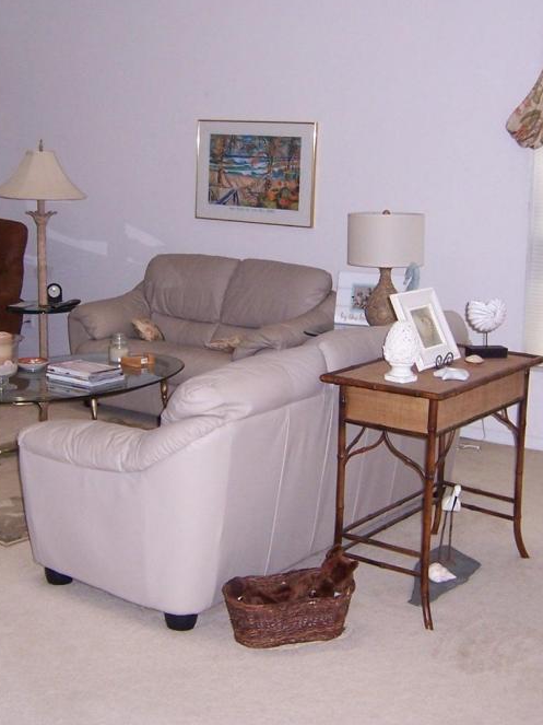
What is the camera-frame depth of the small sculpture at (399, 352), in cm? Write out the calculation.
Edge pixels: (398, 321), (400, 383)
True size across the view ~ 21.4 cm
Size in the image = sqrt((400 - 398)**2 + (383 - 321)**2) = 62 px
Focal length ~ 1070 px
Distance = focal length * true size / size in the image = 1070 * 21.4 / 62 = 369.3 cm
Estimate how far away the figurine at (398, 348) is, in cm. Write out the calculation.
Edge pixels: (398, 321), (400, 383)
True size across the view ~ 21.4 cm
Size in the image = sqrt((400 - 398)**2 + (383 - 321)**2) = 62 px
Distance = focal length * true size / size in the image = 1070 * 21.4 / 62 = 369.3 cm
